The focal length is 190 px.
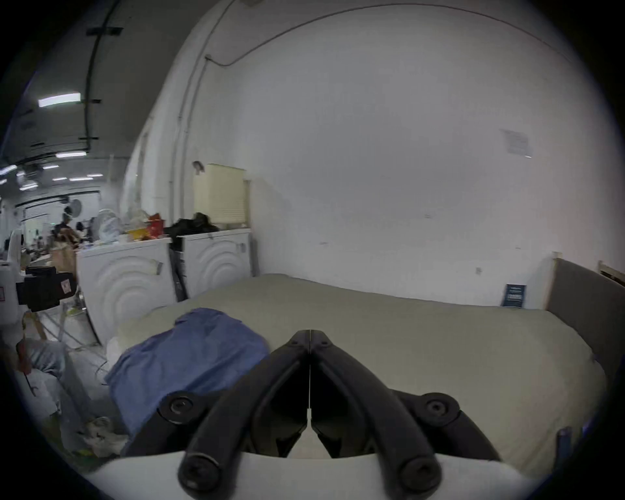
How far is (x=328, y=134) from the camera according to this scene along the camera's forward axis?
1.118m

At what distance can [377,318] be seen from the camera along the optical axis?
749mm

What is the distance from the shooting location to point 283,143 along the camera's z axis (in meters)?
1.299

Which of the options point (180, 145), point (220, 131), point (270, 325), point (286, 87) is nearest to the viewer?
point (270, 325)

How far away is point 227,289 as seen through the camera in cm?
103.5

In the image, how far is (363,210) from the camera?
108.8 centimetres

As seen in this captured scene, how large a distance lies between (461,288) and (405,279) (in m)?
0.359

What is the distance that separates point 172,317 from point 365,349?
0.817m

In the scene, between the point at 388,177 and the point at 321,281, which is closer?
the point at 388,177

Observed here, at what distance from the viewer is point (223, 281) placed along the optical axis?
3.981 feet

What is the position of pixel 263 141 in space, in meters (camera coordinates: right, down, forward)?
(-0.421, -0.940, 1.390)

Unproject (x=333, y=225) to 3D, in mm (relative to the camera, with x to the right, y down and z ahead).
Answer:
(137, -165, 1199)

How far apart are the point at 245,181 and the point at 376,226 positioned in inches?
47.32

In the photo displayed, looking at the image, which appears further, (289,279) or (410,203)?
(289,279)

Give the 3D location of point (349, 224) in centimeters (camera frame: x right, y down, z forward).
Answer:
(23.4, -16.3, 114.3)

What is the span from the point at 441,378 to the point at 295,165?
1.432 meters

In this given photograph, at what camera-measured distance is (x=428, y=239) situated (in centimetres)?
91.9

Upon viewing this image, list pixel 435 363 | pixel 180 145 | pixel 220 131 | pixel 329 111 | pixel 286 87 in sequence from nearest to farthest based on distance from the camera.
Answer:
1. pixel 435 363
2. pixel 329 111
3. pixel 286 87
4. pixel 180 145
5. pixel 220 131

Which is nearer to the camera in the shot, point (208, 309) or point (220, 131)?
point (208, 309)

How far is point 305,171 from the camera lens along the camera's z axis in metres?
1.241

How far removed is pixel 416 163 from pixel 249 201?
1.334 meters

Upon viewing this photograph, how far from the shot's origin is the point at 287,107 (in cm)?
122.8

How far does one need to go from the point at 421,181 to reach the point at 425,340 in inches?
32.64
